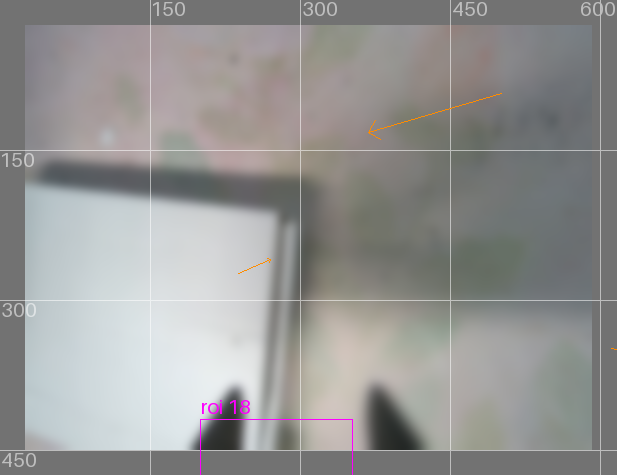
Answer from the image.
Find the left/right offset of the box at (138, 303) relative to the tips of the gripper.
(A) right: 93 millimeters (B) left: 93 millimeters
B
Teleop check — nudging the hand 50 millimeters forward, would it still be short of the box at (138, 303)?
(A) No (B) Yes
B
